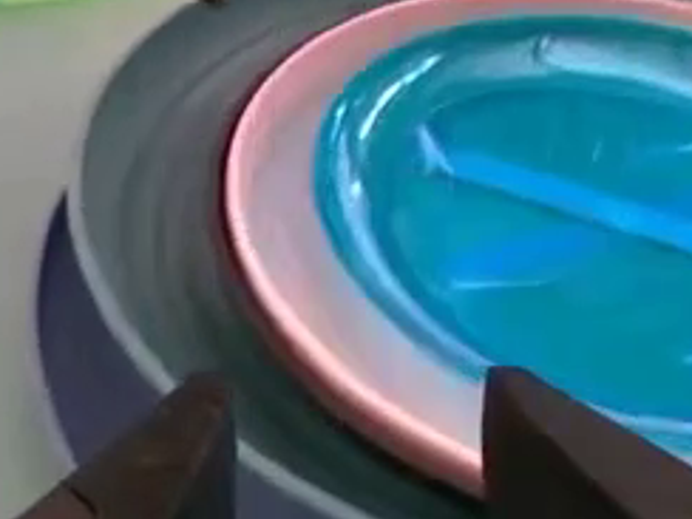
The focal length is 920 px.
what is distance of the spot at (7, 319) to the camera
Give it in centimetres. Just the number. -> 23.1
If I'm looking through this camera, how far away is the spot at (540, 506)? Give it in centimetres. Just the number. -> 8.9
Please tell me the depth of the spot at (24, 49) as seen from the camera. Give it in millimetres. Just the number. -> 326
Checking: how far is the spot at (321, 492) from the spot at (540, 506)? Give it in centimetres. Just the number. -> 8.7
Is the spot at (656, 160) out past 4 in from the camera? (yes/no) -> yes
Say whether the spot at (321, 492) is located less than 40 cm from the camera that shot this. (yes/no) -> yes
